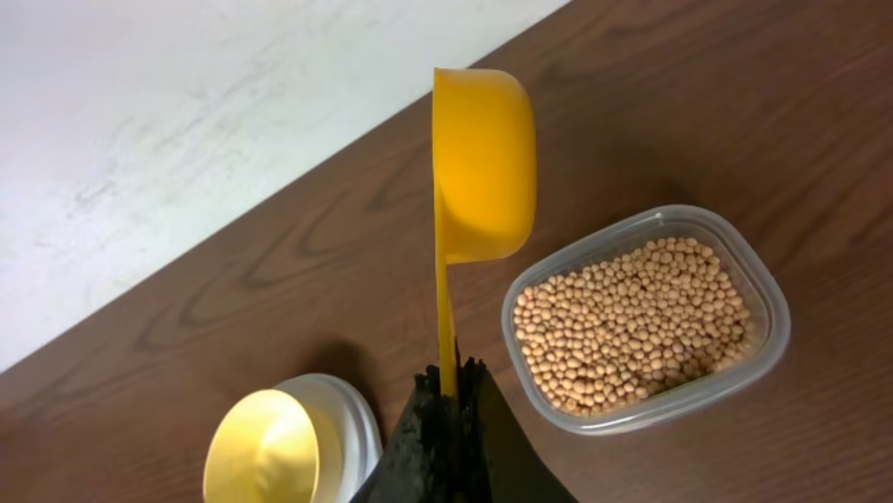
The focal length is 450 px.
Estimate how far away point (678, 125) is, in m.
0.391
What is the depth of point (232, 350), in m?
0.529
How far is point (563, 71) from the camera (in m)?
0.467
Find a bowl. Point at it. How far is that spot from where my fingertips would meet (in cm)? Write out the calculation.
Where the fingertips would meet: at (441, 415), depth ~ 9.5 cm
Bowl: at (677, 221), depth ~ 29.7 cm
Forward = object depth - fingertip depth = 29.7 - 9.5 = 20.2 cm
Right of the fingertips ~ 15.5 cm
Down from the fingertips ~ -5.3 cm
Total distance = sqrt(forward**2 + right**2 + down**2) = sqrt(20.2**2 + 15.5**2 + (-5.3)**2) = 26.0 cm
